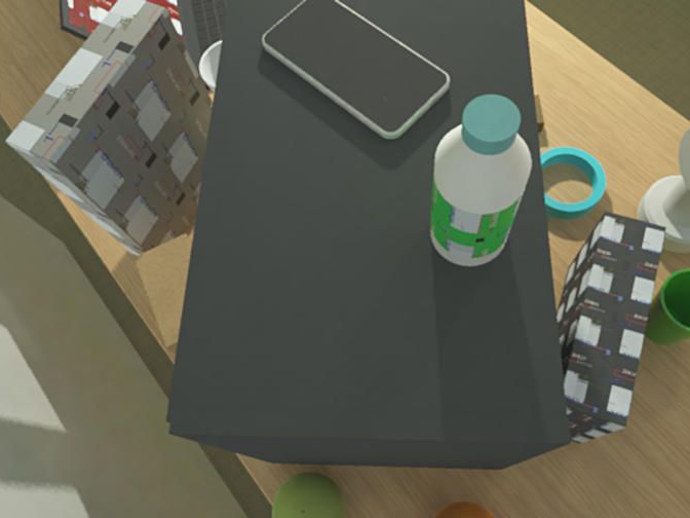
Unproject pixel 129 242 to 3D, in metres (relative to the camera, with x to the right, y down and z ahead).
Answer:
(-0.273, -0.021, 0.757)

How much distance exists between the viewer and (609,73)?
2.838 feet

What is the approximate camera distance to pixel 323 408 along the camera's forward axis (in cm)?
40.4

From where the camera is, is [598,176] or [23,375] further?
[23,375]

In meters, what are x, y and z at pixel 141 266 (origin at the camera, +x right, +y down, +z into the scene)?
(-0.251, 0.010, 0.735)

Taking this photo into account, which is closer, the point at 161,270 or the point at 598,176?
the point at 161,270

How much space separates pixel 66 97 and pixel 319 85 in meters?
0.272

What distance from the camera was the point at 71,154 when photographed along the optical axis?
58.8 cm

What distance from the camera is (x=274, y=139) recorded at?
19.37 inches

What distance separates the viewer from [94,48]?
2.012ft

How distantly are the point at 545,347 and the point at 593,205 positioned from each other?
16.96 inches

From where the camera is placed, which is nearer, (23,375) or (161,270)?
(161,270)

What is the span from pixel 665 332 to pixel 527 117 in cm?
34.6

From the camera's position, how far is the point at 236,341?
429 millimetres

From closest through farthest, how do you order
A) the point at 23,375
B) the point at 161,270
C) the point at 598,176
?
1. the point at 161,270
2. the point at 598,176
3. the point at 23,375

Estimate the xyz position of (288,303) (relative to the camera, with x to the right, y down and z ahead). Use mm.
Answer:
(-42, 33, 436)

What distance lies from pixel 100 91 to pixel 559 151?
1.874ft

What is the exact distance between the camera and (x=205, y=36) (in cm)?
95.6

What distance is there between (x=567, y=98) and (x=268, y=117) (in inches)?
21.19

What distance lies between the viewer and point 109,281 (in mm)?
1743

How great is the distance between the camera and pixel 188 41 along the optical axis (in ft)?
3.141

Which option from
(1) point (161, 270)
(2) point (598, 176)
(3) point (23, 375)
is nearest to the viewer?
(1) point (161, 270)

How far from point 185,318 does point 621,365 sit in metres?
0.397
